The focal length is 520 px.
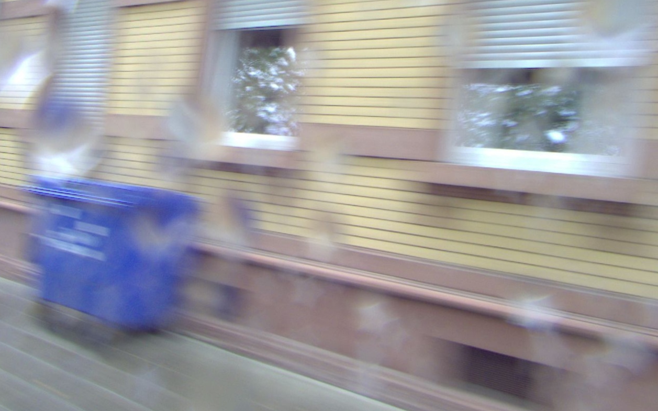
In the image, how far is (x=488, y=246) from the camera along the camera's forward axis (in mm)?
3736

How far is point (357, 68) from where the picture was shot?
14.0ft

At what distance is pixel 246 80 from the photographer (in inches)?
213

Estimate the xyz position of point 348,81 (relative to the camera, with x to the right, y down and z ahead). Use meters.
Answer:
(0.16, -0.99, 4.30)

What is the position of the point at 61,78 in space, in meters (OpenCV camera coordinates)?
(-3.32, -1.51, 6.13)

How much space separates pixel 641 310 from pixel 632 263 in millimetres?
280

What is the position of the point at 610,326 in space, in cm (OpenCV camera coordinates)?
(172, 72, 335)

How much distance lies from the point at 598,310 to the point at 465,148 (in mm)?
1405

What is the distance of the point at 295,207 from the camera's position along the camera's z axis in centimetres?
442

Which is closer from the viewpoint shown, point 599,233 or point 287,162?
point 599,233

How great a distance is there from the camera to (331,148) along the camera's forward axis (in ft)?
14.1

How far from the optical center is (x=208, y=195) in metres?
4.83

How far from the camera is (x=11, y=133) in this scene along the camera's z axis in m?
6.24

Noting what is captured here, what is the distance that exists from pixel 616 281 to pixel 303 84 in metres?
2.70

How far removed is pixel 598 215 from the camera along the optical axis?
3.48 m

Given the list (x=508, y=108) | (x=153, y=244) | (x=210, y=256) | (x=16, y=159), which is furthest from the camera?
(x=508, y=108)

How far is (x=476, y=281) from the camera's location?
372 centimetres

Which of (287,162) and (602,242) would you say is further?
(287,162)

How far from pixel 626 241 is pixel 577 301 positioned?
0.47 metres

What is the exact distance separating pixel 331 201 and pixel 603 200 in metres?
1.91

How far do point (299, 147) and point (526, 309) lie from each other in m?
2.11

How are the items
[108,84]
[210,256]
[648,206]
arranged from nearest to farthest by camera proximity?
[648,206]
[210,256]
[108,84]

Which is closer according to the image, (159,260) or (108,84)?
(159,260)
